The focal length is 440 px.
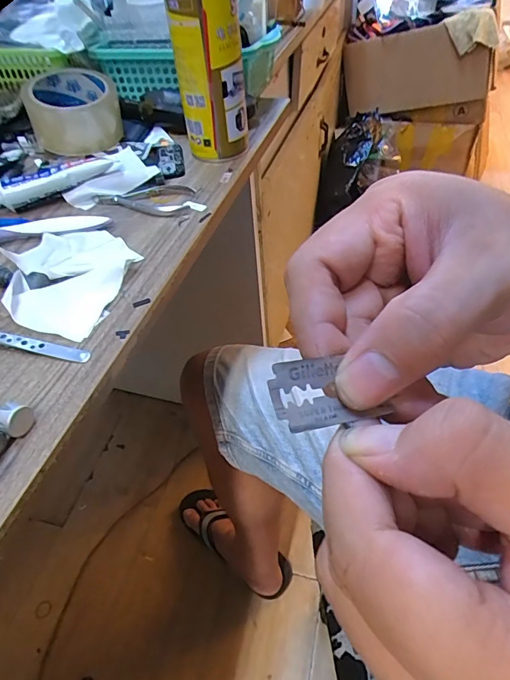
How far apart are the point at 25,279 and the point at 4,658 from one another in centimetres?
81.7

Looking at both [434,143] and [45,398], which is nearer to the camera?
[45,398]

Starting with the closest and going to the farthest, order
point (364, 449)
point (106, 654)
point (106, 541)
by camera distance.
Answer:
point (364, 449)
point (106, 654)
point (106, 541)

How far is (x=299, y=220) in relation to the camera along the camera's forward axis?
4.709ft

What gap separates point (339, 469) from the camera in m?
0.122

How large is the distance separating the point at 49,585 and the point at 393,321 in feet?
3.373

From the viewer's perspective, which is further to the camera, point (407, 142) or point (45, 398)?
point (407, 142)

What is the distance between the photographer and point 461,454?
0.100m

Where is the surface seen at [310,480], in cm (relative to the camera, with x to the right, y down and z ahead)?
(5.6, 14.3, 44.9)

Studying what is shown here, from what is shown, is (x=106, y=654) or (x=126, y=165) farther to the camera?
(x=106, y=654)

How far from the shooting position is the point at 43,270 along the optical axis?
1.167 ft

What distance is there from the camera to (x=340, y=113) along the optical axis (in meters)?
1.556

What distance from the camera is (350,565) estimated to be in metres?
0.102

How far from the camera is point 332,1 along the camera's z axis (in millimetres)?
1151

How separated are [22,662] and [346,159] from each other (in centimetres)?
140.6

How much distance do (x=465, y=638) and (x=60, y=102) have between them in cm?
63.6

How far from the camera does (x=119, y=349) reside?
0.300m

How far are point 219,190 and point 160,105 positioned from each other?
0.598ft

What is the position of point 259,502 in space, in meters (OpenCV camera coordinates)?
(0.006, 0.243, 0.663)

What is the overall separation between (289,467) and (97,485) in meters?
0.692

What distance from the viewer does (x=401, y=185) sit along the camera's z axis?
0.163 meters

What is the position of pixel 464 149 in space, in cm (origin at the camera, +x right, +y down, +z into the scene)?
(74.8, -68.1, 158.2)

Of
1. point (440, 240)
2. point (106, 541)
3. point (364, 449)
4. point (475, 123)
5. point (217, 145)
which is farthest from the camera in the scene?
point (475, 123)
